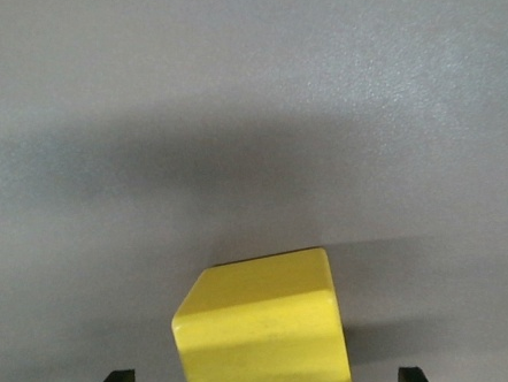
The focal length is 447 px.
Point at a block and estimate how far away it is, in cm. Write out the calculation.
Pixel: (270, 354)
Edge pixels: (184, 370), (345, 339)
Size in the image = √((345 - 184)² + (370 - 339)²) = 164 px
Real size ≈ 5.0 cm
Depth = focal length · real size / size in the image = 447 · 5.0 / 164 = 13.6 cm
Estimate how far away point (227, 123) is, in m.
0.17
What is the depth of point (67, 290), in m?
0.18
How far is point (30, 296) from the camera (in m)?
0.18
